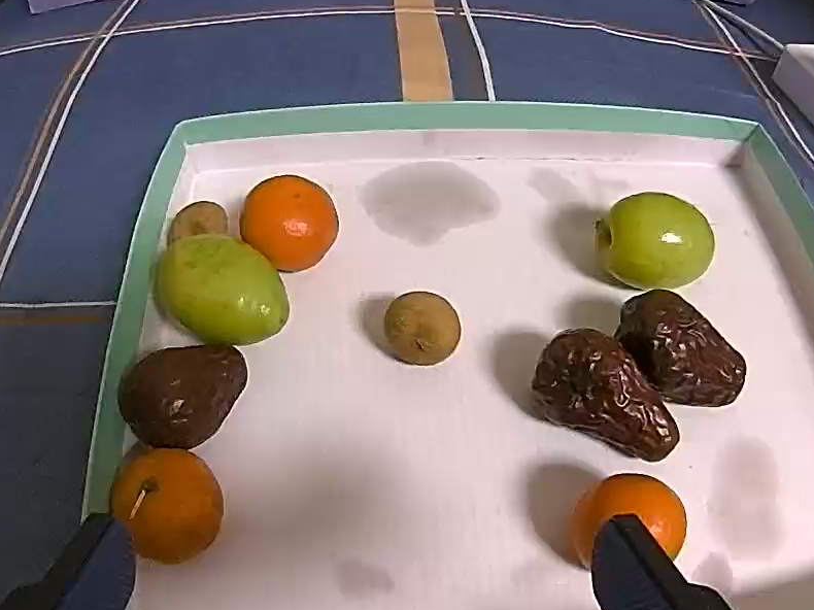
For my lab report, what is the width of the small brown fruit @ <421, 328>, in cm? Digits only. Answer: 2.7
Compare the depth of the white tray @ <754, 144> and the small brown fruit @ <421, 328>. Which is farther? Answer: white tray
